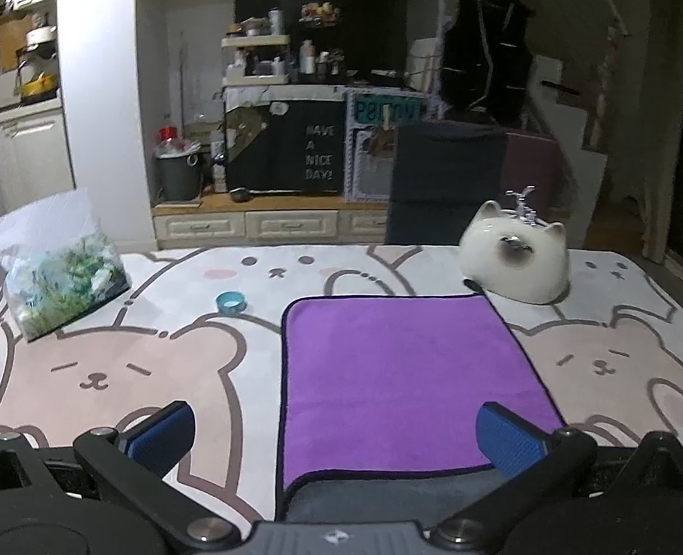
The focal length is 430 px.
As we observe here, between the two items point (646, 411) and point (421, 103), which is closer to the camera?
point (646, 411)

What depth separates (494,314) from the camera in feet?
1.833

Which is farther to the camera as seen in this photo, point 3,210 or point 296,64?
point 296,64

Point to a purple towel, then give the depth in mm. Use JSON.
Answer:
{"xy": [404, 375], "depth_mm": 452}

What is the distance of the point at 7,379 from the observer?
15.48 inches

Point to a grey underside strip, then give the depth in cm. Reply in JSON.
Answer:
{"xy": [393, 495], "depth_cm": 30.7}

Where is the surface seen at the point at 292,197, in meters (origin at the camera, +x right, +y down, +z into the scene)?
(-0.260, -0.428, 2.255)

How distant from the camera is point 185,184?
213.8cm

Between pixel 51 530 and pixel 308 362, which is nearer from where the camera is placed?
pixel 51 530

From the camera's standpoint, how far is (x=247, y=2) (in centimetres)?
196.0

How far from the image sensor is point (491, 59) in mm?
1812

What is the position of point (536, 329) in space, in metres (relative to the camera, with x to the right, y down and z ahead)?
(0.269, 0.068, 0.541)

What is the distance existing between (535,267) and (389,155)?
1658 millimetres

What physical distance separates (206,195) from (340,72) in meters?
0.978

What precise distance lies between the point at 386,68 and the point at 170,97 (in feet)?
4.132

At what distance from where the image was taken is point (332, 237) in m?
2.299

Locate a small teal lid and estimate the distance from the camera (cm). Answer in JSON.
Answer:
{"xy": [230, 301], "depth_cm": 55.2}

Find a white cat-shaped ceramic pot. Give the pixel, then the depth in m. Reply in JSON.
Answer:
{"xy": [515, 260], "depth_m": 0.573}

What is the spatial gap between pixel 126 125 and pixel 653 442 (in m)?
2.252

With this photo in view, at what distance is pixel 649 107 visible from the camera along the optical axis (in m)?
2.327

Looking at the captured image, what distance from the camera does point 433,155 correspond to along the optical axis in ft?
4.127
